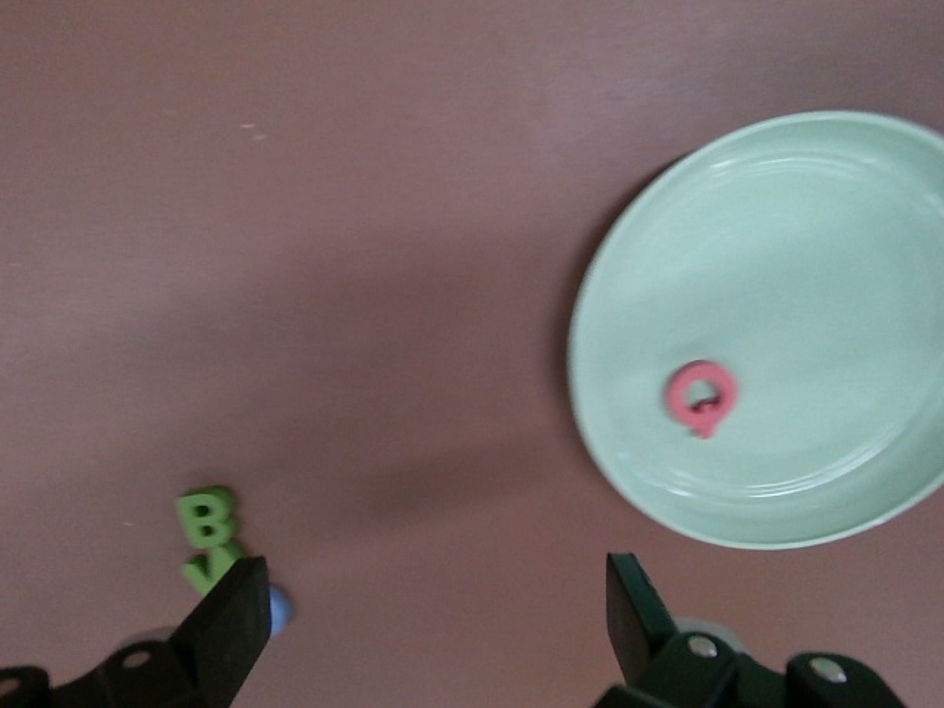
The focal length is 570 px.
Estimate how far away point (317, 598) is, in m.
0.317
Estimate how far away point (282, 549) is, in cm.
31.0
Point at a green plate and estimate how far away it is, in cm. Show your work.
Location: (797, 221)
Endpoints: (755, 124), (755, 549)
Size in pixels = 549 - 124 = 425 px
Real size ≈ 19.5 cm
Depth = focal length × real size / size in pixels = 570 × 19.5 / 425 = 26.2 cm
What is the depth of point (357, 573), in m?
0.313
